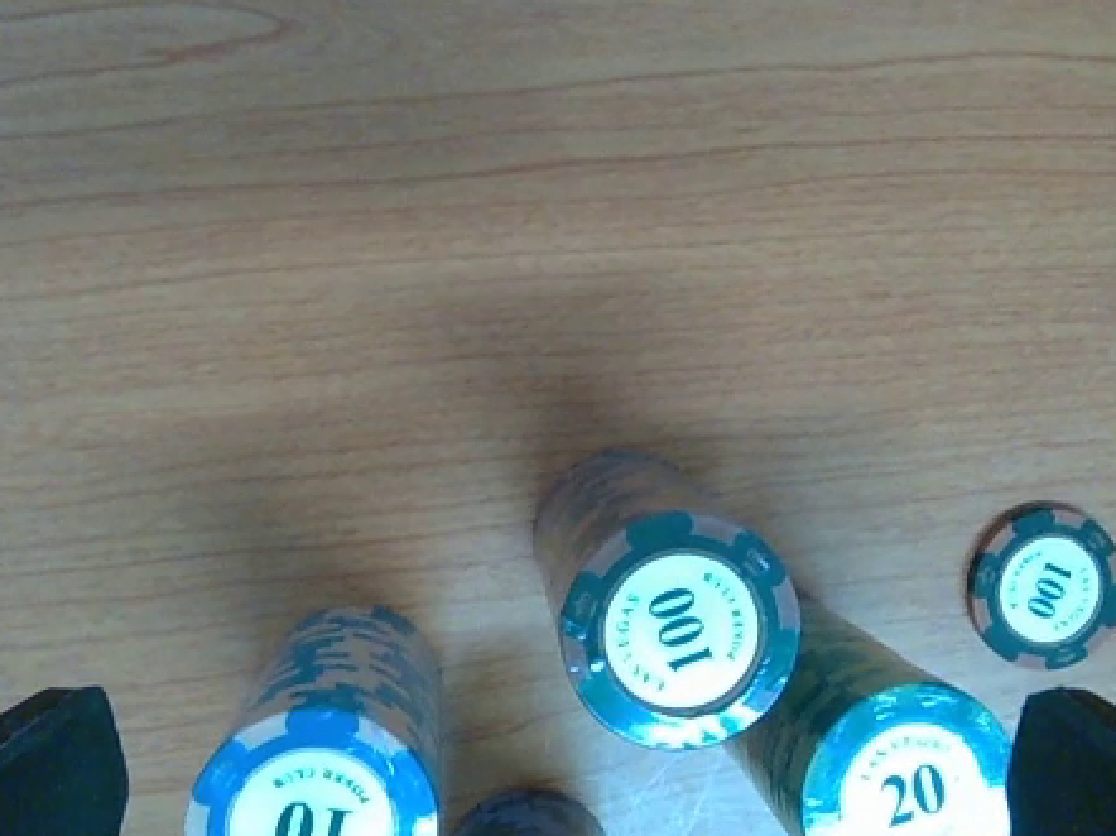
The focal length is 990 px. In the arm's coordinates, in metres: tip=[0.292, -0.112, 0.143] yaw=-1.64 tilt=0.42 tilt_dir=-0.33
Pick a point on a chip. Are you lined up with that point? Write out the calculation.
Chip: pixel (311, 812)
Spot straight below the gripper: (500, 529)
Error right in the picture ≈ -0.033 m
Error up in the picture ≈ -0.033 m
Picture right, in the arm's axes = (cos(yaw), sin(yaw)) = (cos(-1.64), sin(-1.64)) = (-0.069, -0.998)
Picture up, in the arm's axes = (-sin(yaw), cos(yaw)) = (0.998, -0.069)
Move = error right × picture right + error up × picture up = -0.033 × (-0.069, -0.998) + (-0.033) × (0.998, -0.069) = (-0.031, 0.035) m
Target = tip + move = (0.292, -0.112) + (-0.031, 0.035) = (0.261, -0.077) m
Distance to move = √((-0.031)² + 0.035²) = 0.047 m
Lined up (within 0.02 m)? 0.047 ≥ 0.02, so no
